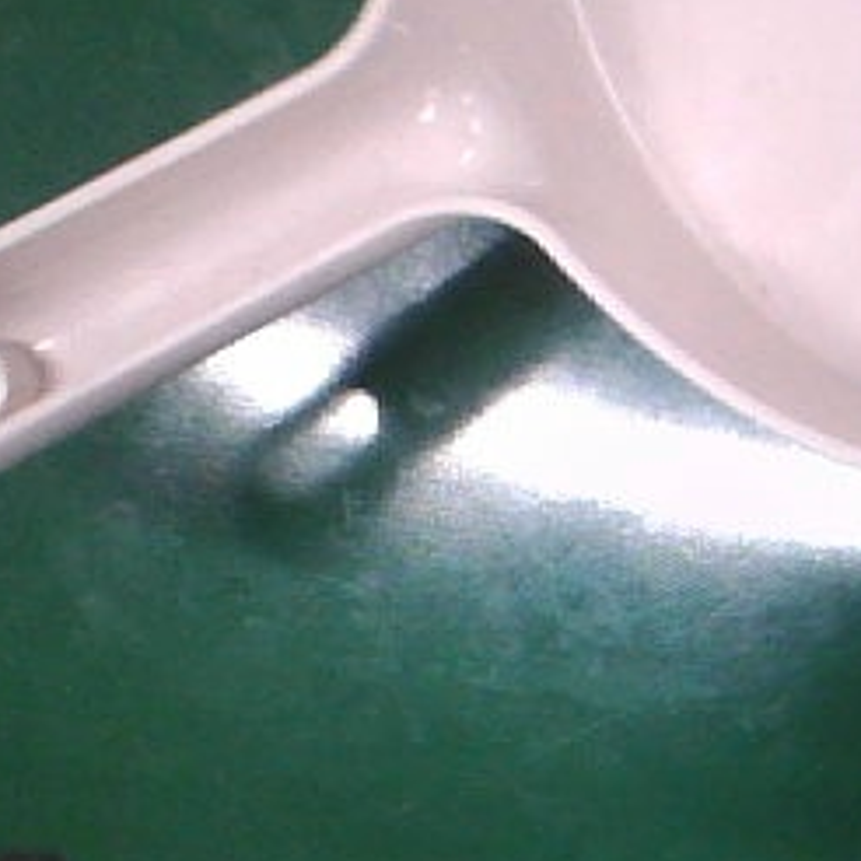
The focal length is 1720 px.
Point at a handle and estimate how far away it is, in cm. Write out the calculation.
Location: (204, 236)
Opposite edges: (14, 223), (110, 405)
Span in pixels = sqrt((110 - 14)^2 + (405 - 223)^2) = 206 px
Real span ≈ 3.0 cm
Distance from the camera = focal length * real span / span in pixels = 1720 * 3.0 / 206 = 25.0 cm
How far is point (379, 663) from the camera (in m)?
0.331
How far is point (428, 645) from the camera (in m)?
0.329
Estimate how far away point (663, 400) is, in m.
0.316
